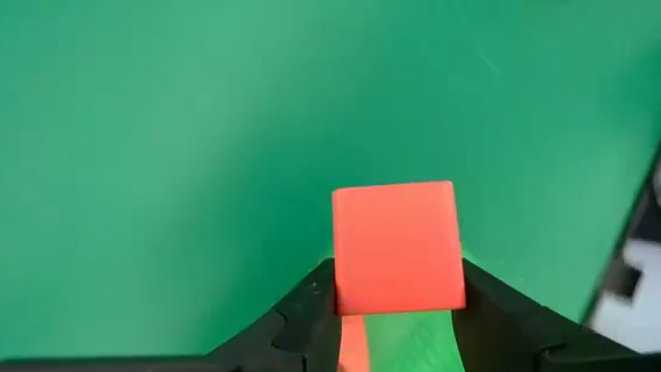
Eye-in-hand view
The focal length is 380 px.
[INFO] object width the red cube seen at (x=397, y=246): 3.0 centimetres
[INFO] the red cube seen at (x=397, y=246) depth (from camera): 9.0 centimetres
